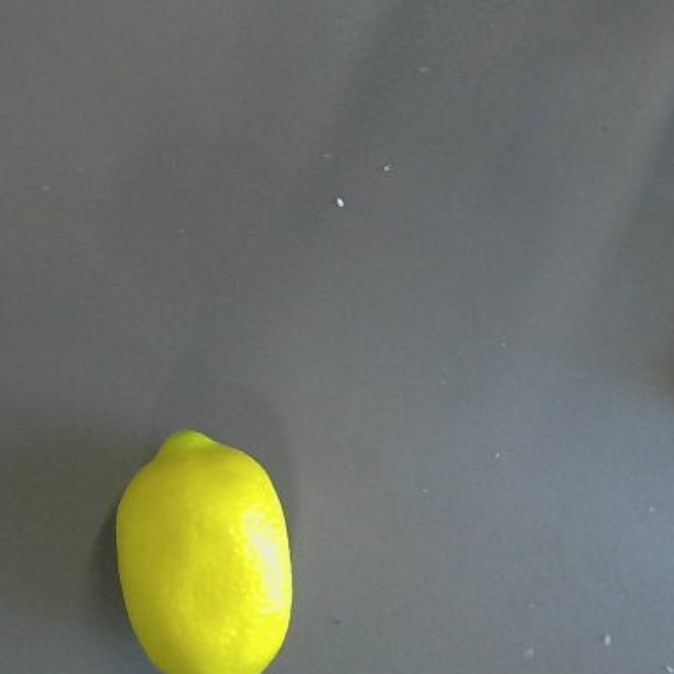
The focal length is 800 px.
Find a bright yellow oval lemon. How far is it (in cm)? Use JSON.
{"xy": [204, 556], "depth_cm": 26.4}
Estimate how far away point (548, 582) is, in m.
0.329
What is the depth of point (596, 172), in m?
0.329
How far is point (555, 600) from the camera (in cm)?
32.9
